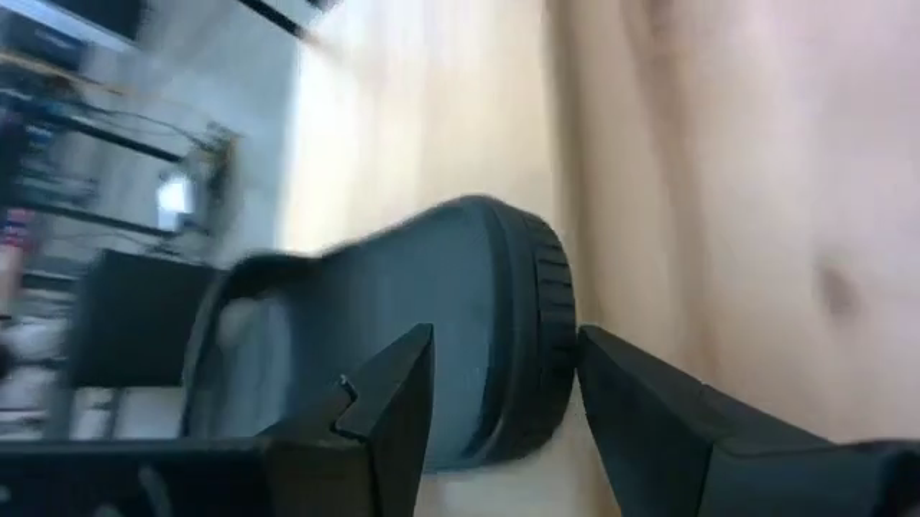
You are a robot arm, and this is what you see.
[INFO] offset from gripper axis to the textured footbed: left 10 mm; up 9 mm
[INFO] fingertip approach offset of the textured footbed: 25 mm
